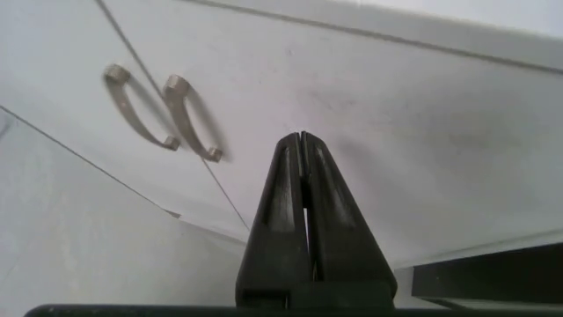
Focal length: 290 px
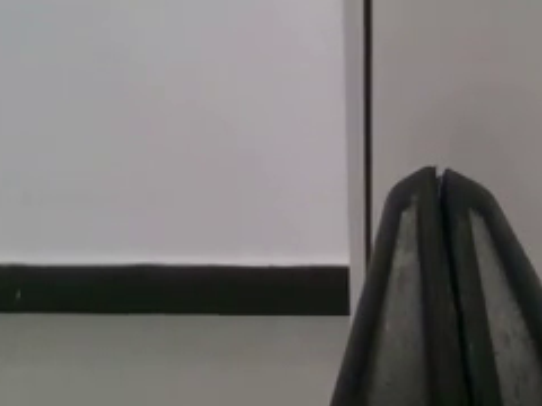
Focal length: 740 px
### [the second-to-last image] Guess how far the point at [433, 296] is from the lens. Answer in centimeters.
67.5

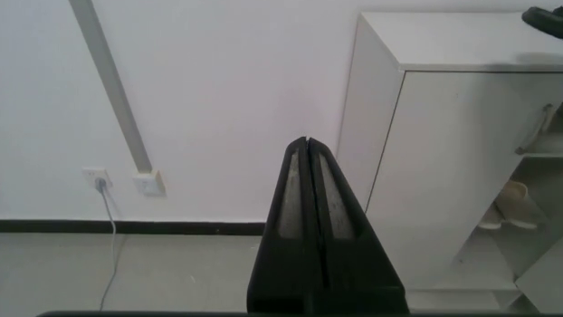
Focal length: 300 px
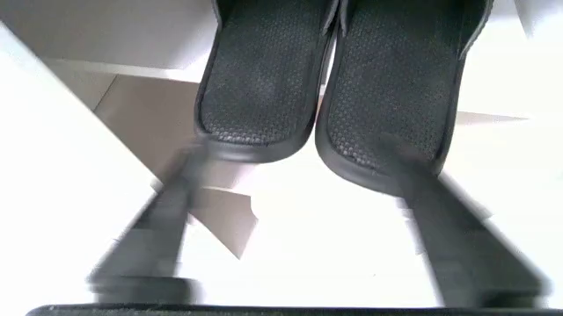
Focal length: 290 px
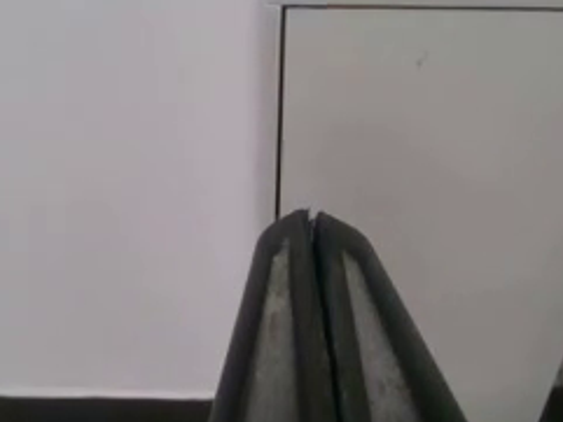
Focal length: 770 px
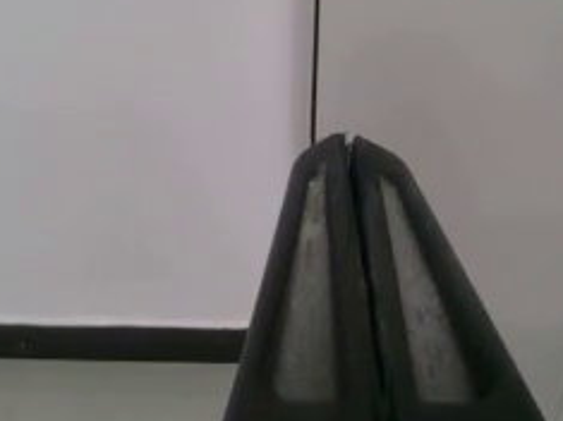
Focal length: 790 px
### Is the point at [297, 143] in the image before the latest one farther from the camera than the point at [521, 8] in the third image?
No.

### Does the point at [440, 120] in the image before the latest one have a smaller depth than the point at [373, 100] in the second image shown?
No.

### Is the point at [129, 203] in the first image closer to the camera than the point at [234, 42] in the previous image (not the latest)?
No.

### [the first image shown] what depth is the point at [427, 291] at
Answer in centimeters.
71.5

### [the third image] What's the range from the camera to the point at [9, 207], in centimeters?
85.7

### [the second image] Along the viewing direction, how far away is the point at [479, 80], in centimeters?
29.0

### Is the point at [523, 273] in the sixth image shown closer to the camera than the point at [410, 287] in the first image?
Yes.

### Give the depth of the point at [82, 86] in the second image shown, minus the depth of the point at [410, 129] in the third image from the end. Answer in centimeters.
42.8

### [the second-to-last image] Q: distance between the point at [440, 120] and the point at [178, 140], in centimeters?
33.4

